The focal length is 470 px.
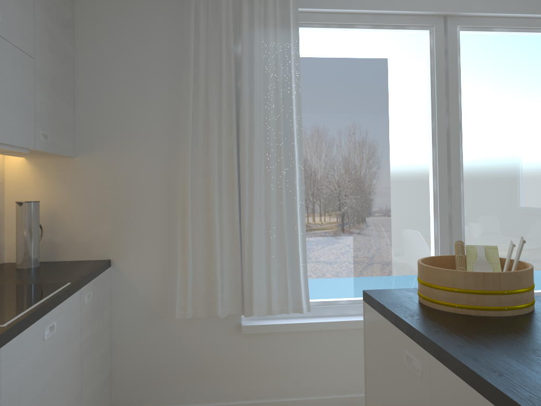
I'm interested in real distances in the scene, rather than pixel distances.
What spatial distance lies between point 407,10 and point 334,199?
50.5 inches

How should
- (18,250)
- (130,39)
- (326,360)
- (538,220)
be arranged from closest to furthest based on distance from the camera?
(18,250), (130,39), (326,360), (538,220)

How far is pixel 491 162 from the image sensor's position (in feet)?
10.3

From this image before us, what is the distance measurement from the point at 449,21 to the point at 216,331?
96.9 inches

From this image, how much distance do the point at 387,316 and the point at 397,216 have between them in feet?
5.04

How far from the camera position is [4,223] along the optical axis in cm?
272

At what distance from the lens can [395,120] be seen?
3048 millimetres

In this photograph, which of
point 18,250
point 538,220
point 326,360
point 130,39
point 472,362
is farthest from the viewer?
point 538,220

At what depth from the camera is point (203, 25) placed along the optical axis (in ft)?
9.04

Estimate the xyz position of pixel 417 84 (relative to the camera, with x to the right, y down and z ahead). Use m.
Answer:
(0.96, -0.78, 3.06)

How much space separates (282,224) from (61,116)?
1.36 meters

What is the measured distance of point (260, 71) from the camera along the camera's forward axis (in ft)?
9.12

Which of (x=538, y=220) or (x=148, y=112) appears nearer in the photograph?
(x=148, y=112)

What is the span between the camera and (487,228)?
3139 mm

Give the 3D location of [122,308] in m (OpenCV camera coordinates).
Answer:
(-0.87, 0.61, 2.82)

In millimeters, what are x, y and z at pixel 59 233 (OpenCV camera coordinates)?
(-1223, 175, 2761)

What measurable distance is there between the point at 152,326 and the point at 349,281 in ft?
4.07

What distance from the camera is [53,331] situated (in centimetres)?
185

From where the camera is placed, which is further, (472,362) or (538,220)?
(538,220)

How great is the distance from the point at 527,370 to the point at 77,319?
70.8 inches

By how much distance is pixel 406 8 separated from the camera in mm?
2934

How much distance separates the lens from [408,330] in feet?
4.77

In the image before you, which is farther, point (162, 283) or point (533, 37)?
point (533, 37)
